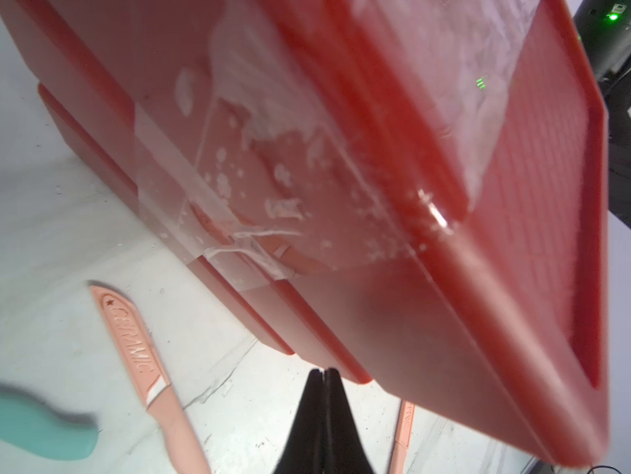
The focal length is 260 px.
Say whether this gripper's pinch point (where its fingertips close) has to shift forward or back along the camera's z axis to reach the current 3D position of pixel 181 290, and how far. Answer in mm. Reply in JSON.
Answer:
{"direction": "forward", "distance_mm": 125}

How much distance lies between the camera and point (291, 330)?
0.454ft

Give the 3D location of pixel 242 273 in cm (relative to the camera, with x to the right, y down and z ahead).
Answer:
(-3.4, 1.6, 12.7)

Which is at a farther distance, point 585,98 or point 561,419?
point 585,98

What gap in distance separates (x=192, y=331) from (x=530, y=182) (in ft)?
0.768

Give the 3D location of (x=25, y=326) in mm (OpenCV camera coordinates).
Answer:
(-180, 52, 174)

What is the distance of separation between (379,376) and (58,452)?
20.2cm

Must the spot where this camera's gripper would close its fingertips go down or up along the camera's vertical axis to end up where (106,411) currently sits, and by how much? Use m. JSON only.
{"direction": "down", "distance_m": 0.061}

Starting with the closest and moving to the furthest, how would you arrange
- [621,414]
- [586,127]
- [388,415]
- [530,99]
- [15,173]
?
[530,99] → [586,127] → [15,173] → [388,415] → [621,414]

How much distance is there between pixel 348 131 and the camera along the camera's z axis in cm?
4.5

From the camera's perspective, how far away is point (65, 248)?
7.43 inches

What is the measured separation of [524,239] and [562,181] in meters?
0.044

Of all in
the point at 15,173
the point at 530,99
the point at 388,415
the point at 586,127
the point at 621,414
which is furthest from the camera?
the point at 621,414

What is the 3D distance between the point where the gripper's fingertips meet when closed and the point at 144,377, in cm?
16.9

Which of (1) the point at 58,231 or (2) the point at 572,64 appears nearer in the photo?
(2) the point at 572,64

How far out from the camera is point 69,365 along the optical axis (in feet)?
0.593

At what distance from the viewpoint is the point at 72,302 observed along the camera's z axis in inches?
7.33

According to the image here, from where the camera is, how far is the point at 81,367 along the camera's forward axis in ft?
0.602

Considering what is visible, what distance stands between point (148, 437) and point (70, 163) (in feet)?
0.628

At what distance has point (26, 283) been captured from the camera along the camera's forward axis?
177 mm

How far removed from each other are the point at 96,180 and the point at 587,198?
28.6cm

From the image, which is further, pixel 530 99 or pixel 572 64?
pixel 572 64

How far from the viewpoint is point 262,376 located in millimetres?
242

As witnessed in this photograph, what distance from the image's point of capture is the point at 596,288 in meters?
0.072

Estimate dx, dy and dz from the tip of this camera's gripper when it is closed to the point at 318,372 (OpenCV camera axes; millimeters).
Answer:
(-3, -6, -4)

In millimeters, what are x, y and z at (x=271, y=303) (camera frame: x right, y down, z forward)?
(-21, 30, 129)

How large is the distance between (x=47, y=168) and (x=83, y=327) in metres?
0.105
